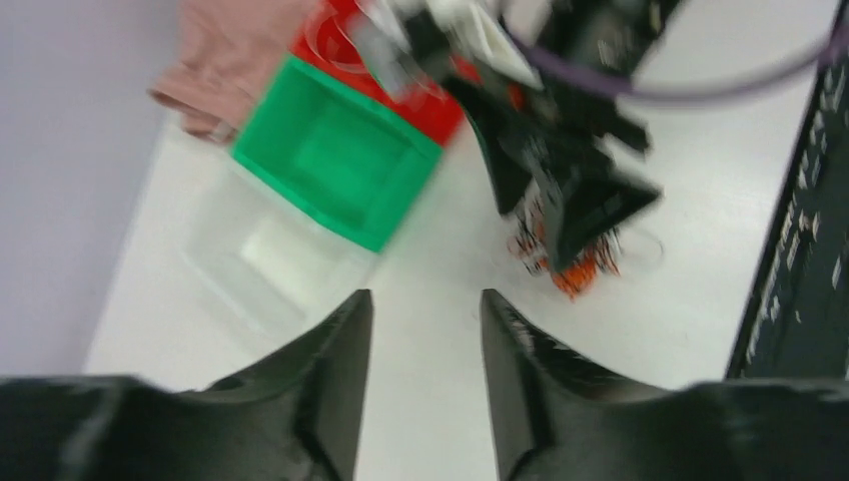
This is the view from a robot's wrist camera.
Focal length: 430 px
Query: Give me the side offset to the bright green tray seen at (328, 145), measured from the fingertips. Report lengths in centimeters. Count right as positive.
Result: -11.3
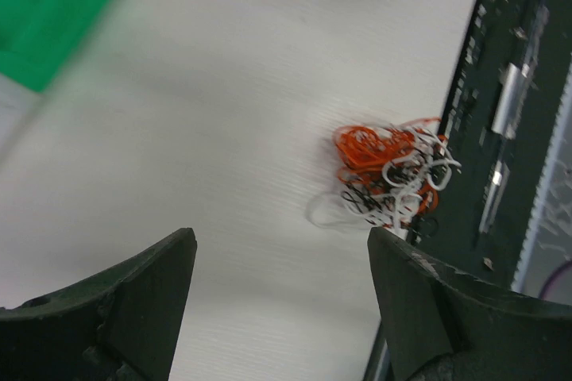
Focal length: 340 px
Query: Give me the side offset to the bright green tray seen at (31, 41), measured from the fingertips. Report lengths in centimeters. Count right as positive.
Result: -16.0
